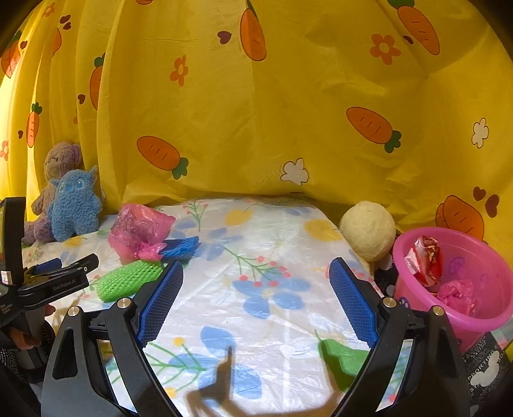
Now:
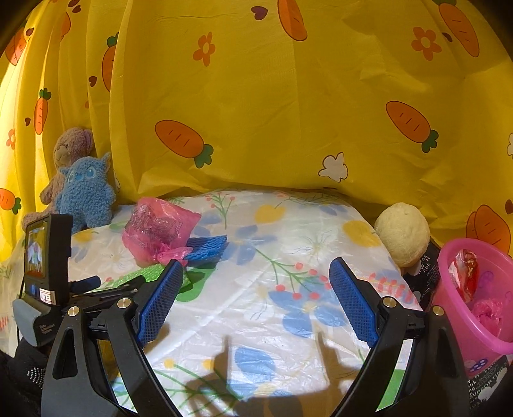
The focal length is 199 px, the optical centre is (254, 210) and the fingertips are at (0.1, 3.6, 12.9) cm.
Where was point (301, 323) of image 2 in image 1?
[260, 306]
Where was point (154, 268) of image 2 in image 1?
[135, 263]
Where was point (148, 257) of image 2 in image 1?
[131, 254]
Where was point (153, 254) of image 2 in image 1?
[134, 252]
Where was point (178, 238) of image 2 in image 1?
[155, 237]
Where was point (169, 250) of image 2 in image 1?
[147, 247]
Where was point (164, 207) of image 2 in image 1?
[144, 211]
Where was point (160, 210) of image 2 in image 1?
[140, 214]
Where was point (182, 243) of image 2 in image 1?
[158, 240]
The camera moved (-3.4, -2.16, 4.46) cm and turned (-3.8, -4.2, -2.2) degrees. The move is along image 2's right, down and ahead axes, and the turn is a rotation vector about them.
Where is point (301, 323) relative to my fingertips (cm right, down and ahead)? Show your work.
Match in image 1: (260, 306)
Lens distortion: too large to triangulate
Depth ~ 20.0 cm
Right of the camera ~ 5.4 cm
Down from the camera ~ 13.3 cm
From the fingertips = (right, down, depth) - fingertips = (5.4, 13.3, 20.0) - (0.1, 3.6, 12.9) = (5.3, 9.7, 7.1) cm
Would the fingertips close on that exact spot? no
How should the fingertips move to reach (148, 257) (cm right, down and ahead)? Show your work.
Match in image 1: (131, 254)
Lens distortion: large, but it has little effect on this depth
Without the rotation = (131, 254) rotated by (3.8, 4.2, 2.2) degrees = (150, 235)
Shift in y = 235 - 257 = -22 px
Pixels from centre = 235 - 210 = 25 px
Depth = (focal length * move down - pixels from centre * move ahead) / shift = (199 * (-2.16) - 25 * 4.46) / (-22) = (-429.84 - 111.5) / (-22) = -541.34 / (-22) = 24.6 cm
Right of the camera ~ -15.0 cm
Down from the camera ~ 6.7 cm
From the fingertips = (right, down, depth) - fingertips = (-15.0, 6.7, 24.6) - (0.1, 3.6, 12.9) = (-15.1, 3.1, 11.7) cm
Would the fingertips close on that exact spot? no
